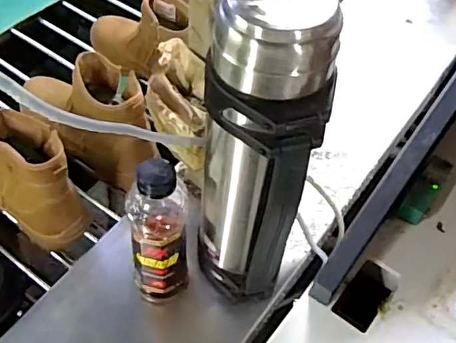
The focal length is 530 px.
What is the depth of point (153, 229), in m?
0.58
